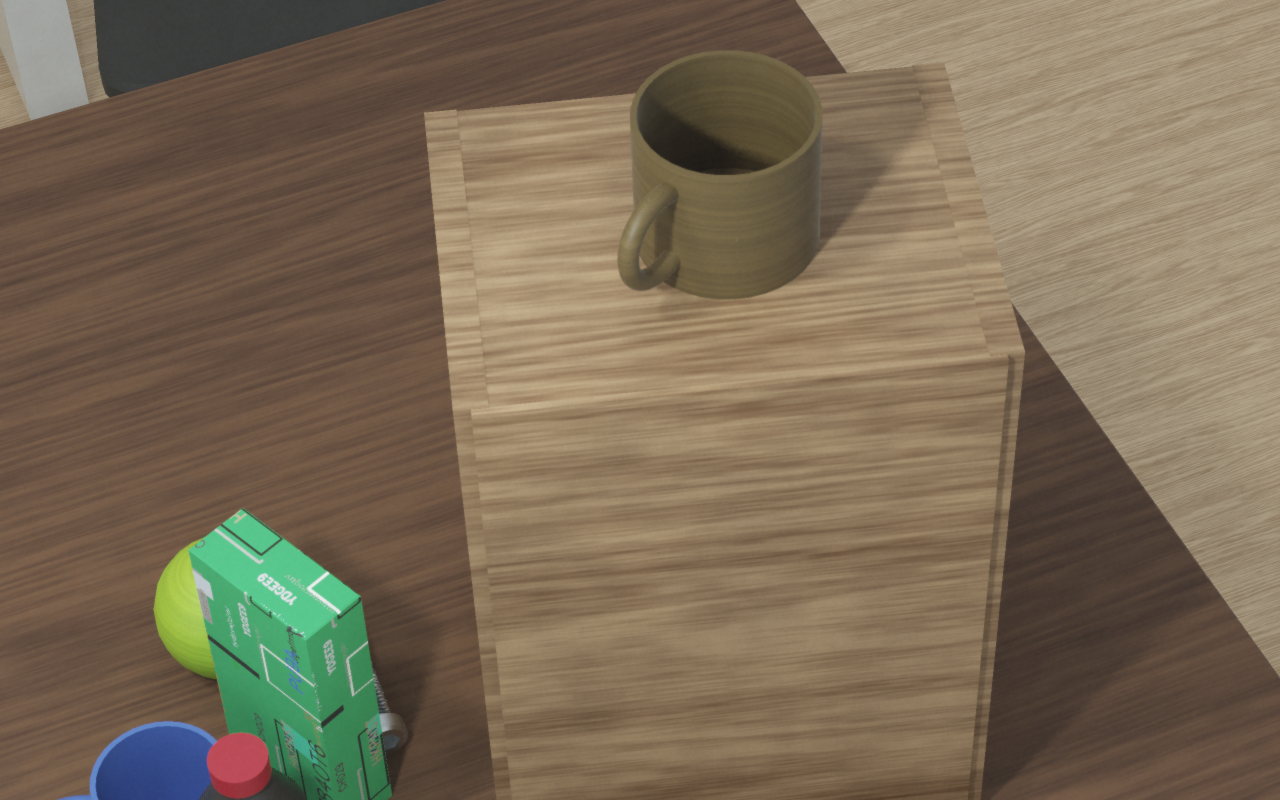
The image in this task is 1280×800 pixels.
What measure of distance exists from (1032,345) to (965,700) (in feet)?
1.230

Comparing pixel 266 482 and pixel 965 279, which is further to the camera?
pixel 266 482

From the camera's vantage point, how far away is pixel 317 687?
1503mm

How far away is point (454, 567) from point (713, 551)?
35.2 cm

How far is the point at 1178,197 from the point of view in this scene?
9.831ft

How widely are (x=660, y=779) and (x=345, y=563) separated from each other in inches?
11.20

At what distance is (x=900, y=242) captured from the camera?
138.6 cm

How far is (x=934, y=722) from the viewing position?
1.533 m

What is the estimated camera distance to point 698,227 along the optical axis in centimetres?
133.2

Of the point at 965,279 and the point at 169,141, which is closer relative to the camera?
the point at 965,279

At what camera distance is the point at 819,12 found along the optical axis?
3207 millimetres

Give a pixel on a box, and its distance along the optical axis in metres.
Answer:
(292,660), 1.501 metres

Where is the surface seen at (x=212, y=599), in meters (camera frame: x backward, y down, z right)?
(-1.531, 0.104, -0.222)

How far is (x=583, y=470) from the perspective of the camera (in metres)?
1.356

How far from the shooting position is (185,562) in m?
1.643

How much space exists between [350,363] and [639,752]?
1.381ft

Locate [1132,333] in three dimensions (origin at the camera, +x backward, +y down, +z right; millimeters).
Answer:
(-2870, -65, 480)

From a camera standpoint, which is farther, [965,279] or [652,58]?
[652,58]
